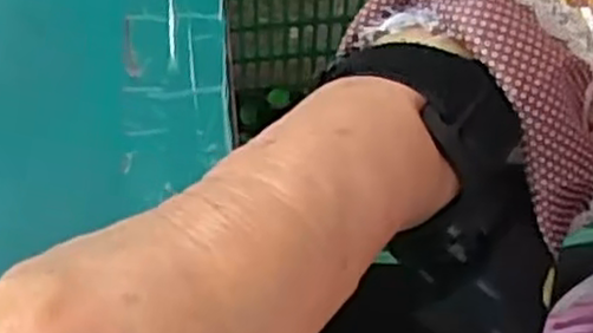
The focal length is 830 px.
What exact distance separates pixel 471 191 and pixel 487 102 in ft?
0.09

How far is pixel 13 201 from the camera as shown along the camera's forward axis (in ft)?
1.08

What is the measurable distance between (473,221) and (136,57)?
17.8 centimetres

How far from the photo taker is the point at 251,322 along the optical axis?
0.19 metres

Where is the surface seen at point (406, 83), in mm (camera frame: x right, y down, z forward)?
(33, -25, 254)

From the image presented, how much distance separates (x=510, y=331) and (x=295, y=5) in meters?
0.80

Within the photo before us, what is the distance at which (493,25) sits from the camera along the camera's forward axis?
25.8 cm

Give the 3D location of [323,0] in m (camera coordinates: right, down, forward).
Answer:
(0.032, -0.207, 1.028)

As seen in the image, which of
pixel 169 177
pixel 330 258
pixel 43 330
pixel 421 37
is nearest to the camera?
pixel 43 330

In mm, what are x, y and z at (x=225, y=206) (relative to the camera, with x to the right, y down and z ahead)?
(-18, 10, 211)

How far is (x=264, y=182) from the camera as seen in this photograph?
8.60 inches

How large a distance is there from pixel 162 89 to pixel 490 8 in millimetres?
157

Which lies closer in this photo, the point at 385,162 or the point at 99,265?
the point at 99,265

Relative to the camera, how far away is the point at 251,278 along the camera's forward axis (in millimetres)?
194

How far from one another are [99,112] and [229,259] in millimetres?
181

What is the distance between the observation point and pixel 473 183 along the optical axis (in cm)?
25.9

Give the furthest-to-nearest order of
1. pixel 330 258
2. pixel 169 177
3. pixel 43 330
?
1. pixel 169 177
2. pixel 330 258
3. pixel 43 330

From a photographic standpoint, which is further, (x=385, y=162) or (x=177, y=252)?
(x=385, y=162)

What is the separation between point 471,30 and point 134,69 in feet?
0.55

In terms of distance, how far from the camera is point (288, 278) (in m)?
0.20

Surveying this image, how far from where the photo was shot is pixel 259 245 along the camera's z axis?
0.649 feet

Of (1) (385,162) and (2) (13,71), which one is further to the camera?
(2) (13,71)

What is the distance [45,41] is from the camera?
14.79 inches
